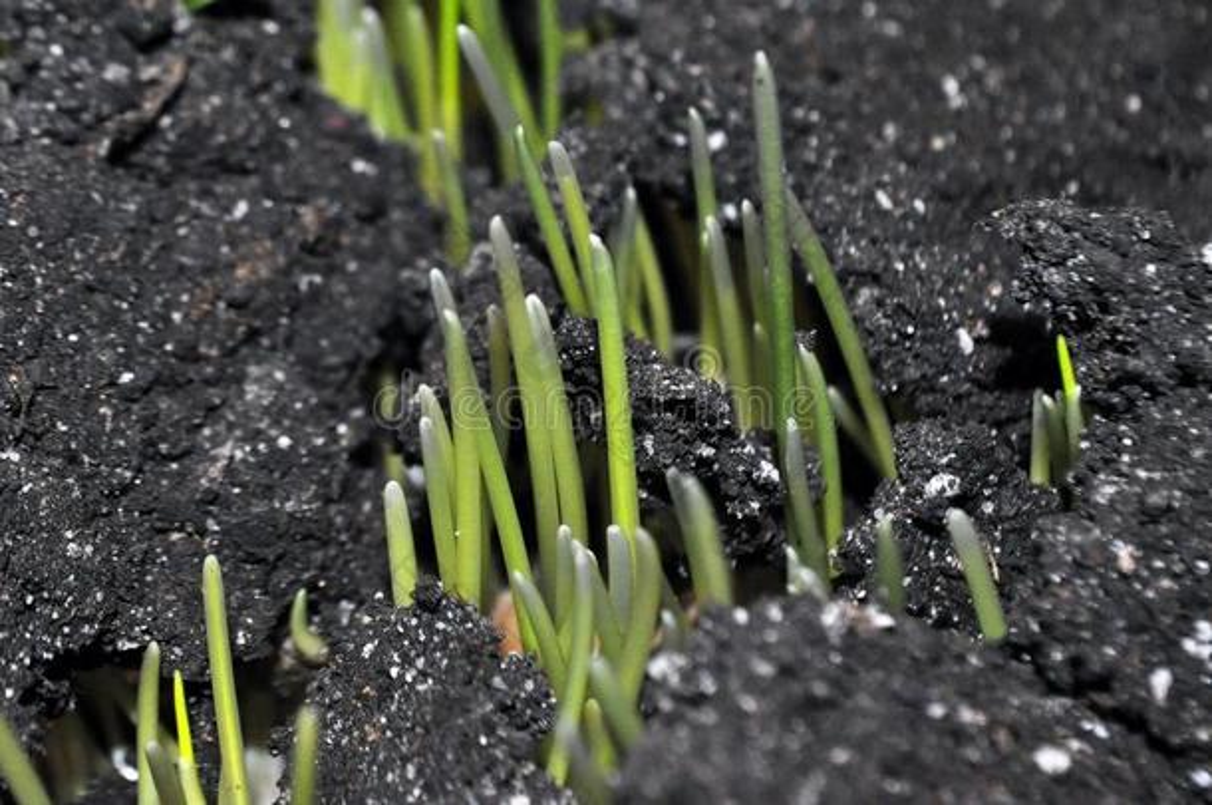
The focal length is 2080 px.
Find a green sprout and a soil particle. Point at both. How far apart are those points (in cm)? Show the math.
Green sprout: at (773, 241), depth: about 25.7 cm
Soil particle: at (680, 438), depth: about 26.4 cm
Gap across the image: about 2.7 cm
Depth gap = 26.4 - 25.7 = 0.7 cm
Straight-line distance = sqrt(gap across the image^2 + depth gap^2) = sqrt(2.7^2 + 0.7^2) = 2.8 cm
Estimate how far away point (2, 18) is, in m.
0.290
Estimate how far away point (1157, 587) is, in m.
0.231
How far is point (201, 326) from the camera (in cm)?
28.5
